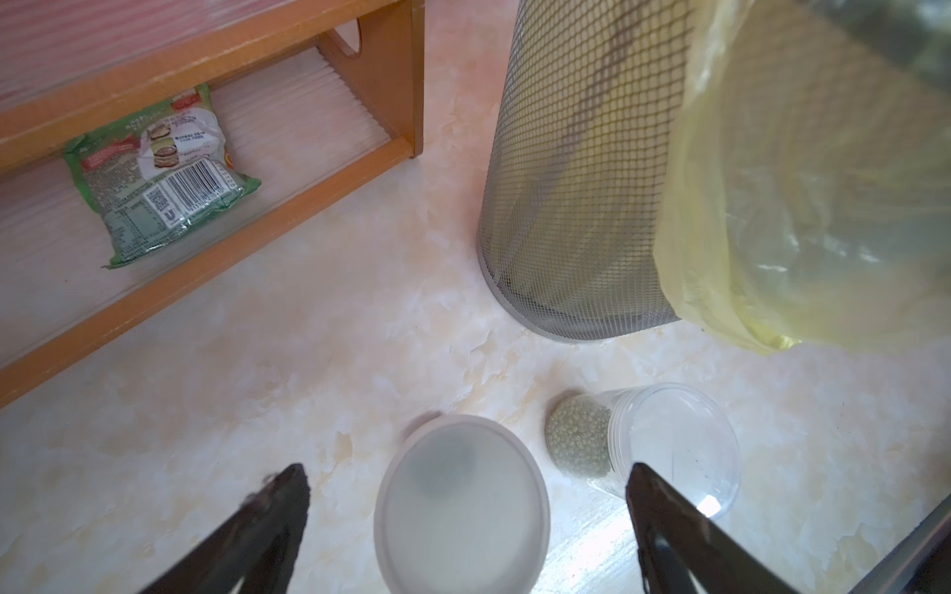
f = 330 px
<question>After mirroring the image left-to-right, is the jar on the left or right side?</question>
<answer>Left</answer>
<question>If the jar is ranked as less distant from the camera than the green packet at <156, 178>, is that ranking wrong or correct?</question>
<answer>Correct</answer>
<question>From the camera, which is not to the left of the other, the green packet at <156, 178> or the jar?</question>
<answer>The jar</answer>
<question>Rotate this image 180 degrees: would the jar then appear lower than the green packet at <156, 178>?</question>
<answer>No</answer>
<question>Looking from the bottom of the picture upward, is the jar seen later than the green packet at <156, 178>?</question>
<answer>No</answer>
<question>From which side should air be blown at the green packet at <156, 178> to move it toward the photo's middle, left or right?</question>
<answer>Left</answer>
